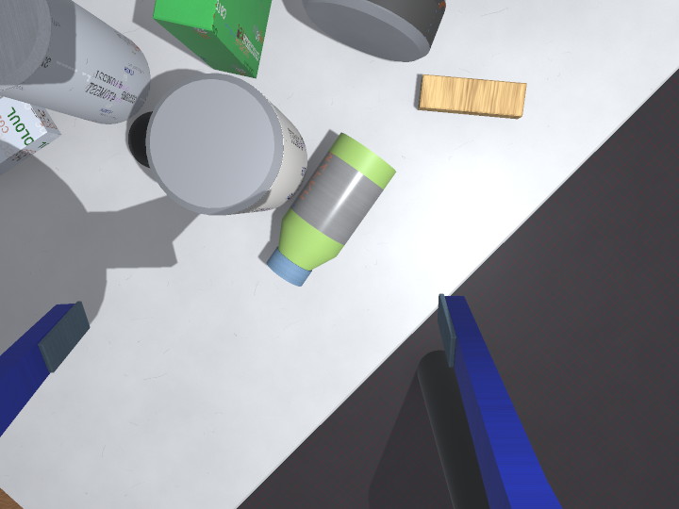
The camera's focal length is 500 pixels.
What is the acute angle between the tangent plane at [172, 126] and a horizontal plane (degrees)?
About 0 degrees

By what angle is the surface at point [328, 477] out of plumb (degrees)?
About 90 degrees

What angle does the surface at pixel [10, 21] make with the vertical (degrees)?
About 90 degrees

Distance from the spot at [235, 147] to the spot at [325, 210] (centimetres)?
About 8.3 cm

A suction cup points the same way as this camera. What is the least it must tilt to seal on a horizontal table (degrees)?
About 7 degrees

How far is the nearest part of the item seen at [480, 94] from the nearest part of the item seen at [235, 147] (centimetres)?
About 8.4 cm

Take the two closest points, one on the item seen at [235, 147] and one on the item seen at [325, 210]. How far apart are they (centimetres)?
About 0.4 cm

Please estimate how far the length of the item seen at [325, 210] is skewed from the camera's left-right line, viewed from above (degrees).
About 55 degrees

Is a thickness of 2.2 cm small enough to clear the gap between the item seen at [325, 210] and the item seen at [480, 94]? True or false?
True

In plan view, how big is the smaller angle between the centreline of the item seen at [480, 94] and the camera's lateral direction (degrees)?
About 6 degrees

